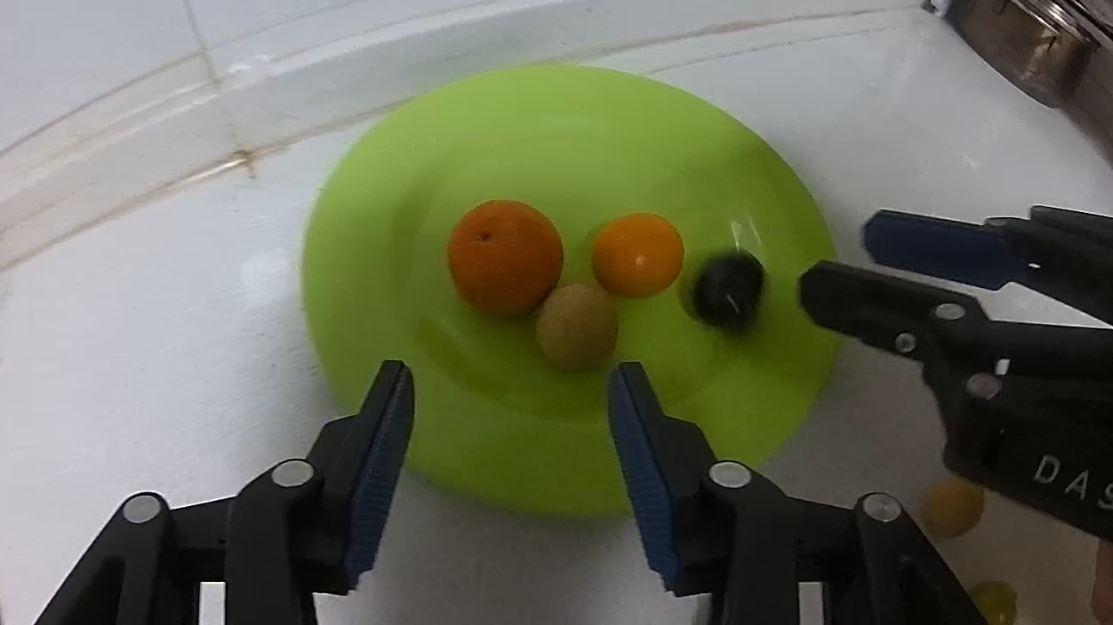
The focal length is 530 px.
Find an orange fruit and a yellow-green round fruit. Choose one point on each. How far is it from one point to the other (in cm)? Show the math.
Orange fruit: at (505, 252), depth ≈ 17.8 cm
Yellow-green round fruit: at (576, 326), depth ≈ 17.0 cm
Gap in the image plane ≈ 3.3 cm
Depth gap = 17.8 - 17.0 = 0.8 cm
Total distance = sqrt(gap in the image plane^2 + depth gap^2) = sqrt(3.3^2 + 0.8^2) = 3.4 cm
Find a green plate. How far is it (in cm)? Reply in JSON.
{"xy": [591, 147], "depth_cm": 25.5}
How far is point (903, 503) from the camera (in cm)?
14.6
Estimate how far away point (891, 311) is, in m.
0.100
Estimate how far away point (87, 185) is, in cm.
21.9
